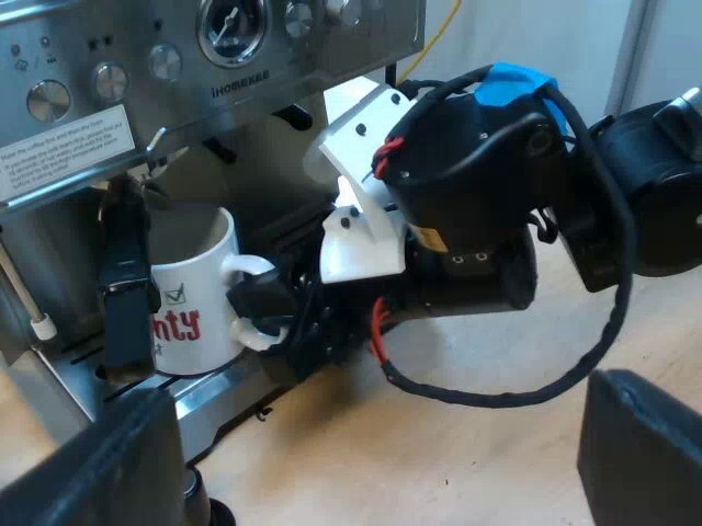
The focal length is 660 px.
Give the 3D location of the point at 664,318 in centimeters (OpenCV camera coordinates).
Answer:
(26.4, 3.3, 58.2)

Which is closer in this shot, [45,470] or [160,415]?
[45,470]

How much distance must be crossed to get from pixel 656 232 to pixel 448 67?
138.3 centimetres

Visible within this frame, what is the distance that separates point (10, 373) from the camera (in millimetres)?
472

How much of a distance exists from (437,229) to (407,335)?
0.900 feet

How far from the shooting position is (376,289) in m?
0.349

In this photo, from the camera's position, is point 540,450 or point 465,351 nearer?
point 540,450

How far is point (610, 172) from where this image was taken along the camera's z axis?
29.4 centimetres

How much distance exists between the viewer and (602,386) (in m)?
0.110

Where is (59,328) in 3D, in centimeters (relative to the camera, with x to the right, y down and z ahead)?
(-21.2, 3.4, 47.4)

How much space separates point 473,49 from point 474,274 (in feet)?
4.255

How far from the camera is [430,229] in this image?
0.303 m

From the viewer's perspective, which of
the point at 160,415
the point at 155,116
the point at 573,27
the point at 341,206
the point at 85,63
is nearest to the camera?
the point at 160,415

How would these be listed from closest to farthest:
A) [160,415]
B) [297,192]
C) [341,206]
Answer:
[160,415], [341,206], [297,192]

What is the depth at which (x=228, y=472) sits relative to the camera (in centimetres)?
46.4

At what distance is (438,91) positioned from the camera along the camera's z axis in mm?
303

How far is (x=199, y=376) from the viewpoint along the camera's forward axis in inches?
18.07

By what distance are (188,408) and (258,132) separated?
223 millimetres

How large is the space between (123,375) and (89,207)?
0.188 meters

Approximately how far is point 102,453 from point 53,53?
25.4 centimetres

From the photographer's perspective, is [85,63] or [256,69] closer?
[85,63]

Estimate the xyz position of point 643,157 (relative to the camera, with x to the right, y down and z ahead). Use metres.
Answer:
(0.123, -0.053, 0.290)

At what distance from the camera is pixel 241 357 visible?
0.472 meters
